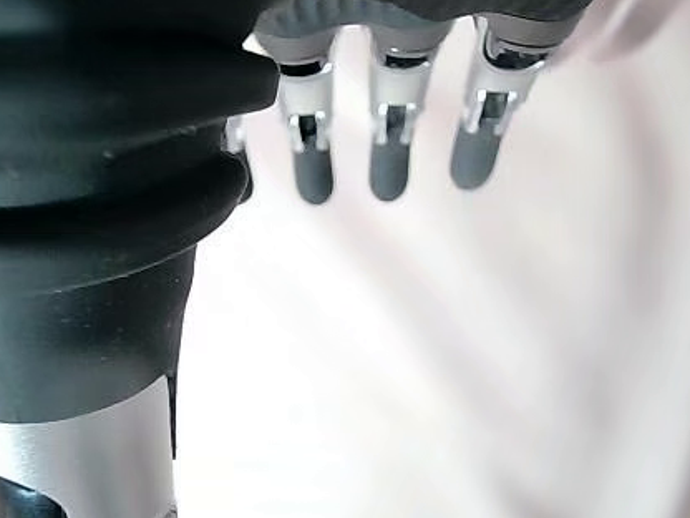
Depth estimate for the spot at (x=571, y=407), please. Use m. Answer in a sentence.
The spot at (x=571, y=407) appears at a camera distance of 0.26 meters.
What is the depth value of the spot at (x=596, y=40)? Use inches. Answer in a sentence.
Seen from the camera, the spot at (x=596, y=40) lies at a depth of 9 inches.
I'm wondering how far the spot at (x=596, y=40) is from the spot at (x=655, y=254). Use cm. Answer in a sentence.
The distance separating the spot at (x=655, y=254) and the spot at (x=596, y=40) is roughly 10 centimeters.
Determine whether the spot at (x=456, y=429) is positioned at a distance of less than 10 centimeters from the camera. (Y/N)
N
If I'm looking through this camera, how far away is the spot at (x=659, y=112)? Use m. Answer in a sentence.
Along the camera's viewing axis, the spot at (x=659, y=112) is 0.25 meters out.
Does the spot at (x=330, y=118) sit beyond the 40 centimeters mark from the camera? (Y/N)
N
